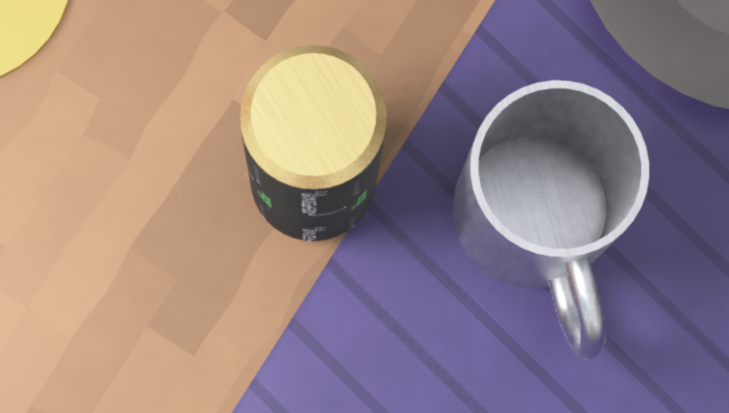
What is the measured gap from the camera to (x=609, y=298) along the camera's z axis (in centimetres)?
83.1

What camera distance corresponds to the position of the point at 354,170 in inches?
27.65

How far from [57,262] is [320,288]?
0.111 metres

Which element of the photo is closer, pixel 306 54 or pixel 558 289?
pixel 306 54

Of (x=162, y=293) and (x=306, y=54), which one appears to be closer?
(x=306, y=54)

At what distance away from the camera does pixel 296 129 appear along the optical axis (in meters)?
0.702

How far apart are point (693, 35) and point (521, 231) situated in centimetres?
11.3

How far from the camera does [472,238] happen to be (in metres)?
0.797

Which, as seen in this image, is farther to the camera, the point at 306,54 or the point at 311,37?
the point at 311,37

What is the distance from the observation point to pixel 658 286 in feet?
2.729

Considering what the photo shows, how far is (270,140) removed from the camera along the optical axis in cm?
70.1

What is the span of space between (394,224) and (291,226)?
0.056m

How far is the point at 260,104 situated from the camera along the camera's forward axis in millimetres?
703

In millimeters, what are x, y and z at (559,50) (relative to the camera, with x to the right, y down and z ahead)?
(84, -68, 848)

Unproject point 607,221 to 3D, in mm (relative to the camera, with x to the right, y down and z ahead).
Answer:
(102, 6, 823)

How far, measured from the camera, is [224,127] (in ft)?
2.748

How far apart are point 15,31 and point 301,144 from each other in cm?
19.4
